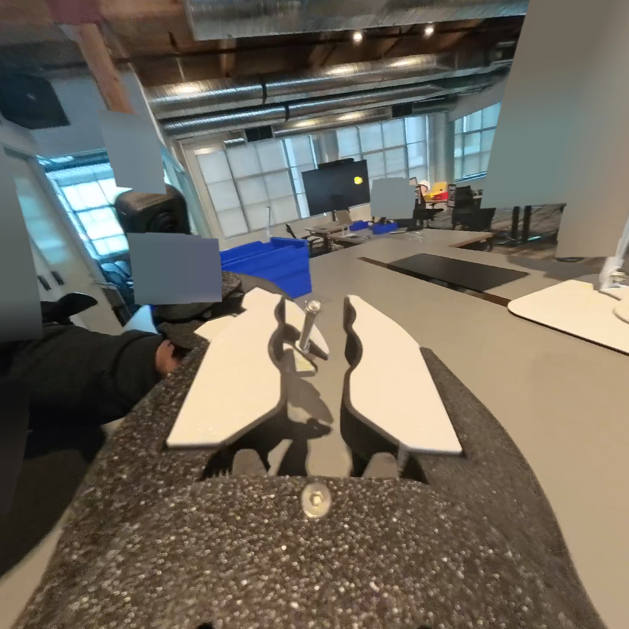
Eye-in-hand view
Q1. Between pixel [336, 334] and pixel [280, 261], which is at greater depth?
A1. pixel [280, 261]

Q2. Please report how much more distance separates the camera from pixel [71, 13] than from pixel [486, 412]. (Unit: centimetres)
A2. 194 centimetres

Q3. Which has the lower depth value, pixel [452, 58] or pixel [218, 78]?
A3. pixel [218, 78]

